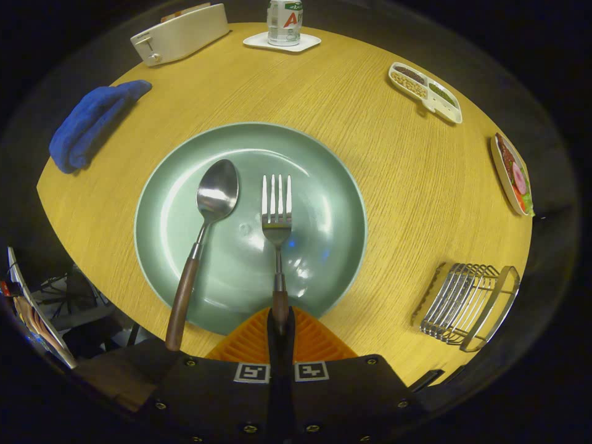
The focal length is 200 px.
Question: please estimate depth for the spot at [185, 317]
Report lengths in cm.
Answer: Depth: 13.6 centimetres.

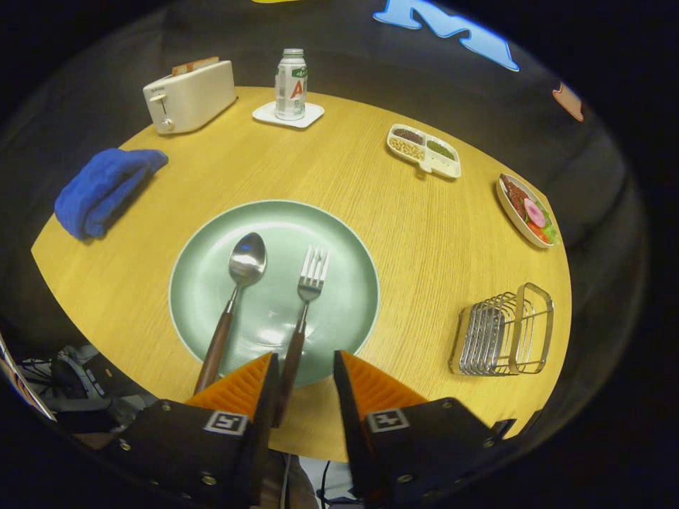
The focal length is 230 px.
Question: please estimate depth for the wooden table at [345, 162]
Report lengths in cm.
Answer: Depth: 34.6 centimetres.

